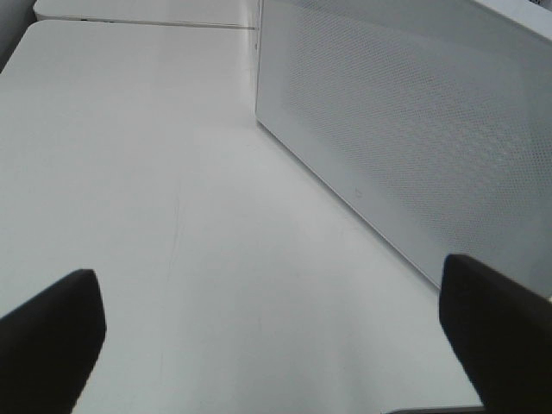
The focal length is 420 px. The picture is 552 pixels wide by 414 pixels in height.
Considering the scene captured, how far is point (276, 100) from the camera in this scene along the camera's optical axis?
47.8cm

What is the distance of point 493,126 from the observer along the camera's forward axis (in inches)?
10.97

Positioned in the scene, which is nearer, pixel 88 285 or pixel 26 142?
pixel 88 285

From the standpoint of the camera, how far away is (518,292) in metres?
0.095

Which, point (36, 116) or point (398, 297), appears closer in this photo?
point (398, 297)

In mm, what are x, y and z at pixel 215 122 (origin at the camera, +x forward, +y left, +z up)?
(537, 75, 84)

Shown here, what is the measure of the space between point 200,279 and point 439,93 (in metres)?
0.255

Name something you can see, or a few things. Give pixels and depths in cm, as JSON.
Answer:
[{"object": "microwave door", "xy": [413, 129], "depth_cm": 33.4}]

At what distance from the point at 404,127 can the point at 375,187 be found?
0.080m

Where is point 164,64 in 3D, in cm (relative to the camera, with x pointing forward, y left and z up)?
(60.8, 15.7, 17.6)

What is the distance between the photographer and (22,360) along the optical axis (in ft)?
0.278

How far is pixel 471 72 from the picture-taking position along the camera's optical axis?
10.81 inches

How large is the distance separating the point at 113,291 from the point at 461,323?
1.096 ft

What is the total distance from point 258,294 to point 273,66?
23.6 cm

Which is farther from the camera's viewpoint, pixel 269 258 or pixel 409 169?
pixel 269 258

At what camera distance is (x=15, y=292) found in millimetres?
372

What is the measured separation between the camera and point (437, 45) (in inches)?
11.25

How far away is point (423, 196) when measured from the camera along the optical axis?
0.357 meters
